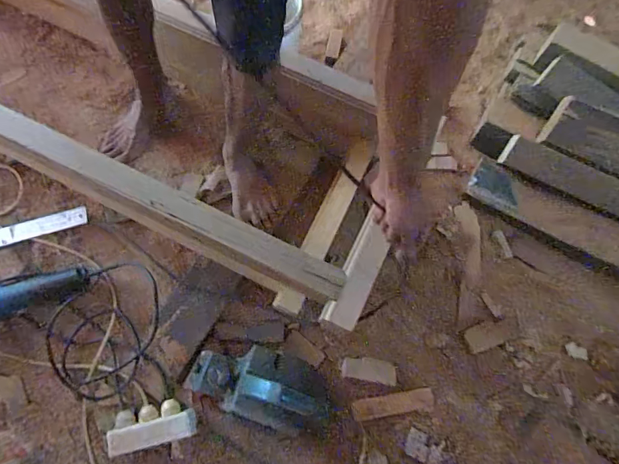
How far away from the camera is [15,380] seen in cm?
79.5

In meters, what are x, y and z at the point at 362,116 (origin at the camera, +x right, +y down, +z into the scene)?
(0.106, -0.236, 0.827)

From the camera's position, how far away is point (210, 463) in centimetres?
78.9

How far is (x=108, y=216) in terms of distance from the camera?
89.9cm

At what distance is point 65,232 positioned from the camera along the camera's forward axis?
0.89 meters

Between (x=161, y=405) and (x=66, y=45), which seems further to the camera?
(x=66, y=45)

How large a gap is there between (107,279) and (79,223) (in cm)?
15.1

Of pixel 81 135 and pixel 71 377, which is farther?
pixel 81 135

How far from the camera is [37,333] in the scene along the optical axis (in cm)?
80.5

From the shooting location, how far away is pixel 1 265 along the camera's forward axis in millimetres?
852

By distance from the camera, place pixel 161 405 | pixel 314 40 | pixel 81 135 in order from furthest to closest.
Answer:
pixel 314 40 → pixel 81 135 → pixel 161 405

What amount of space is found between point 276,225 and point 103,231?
0.40 metres

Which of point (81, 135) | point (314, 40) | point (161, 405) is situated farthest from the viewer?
point (314, 40)

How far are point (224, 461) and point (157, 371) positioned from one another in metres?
0.22

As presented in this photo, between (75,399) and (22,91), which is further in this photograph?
(22,91)

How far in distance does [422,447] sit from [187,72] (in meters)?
0.98

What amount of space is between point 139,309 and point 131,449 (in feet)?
0.86

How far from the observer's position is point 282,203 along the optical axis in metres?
0.88

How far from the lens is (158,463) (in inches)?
30.17

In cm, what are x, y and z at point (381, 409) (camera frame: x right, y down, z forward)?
(14.8, 37.1, 85.1)

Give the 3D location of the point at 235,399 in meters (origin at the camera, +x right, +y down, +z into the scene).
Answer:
(-0.138, 0.310, 0.741)

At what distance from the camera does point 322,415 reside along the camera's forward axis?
2.695 ft

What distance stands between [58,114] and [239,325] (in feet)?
2.34
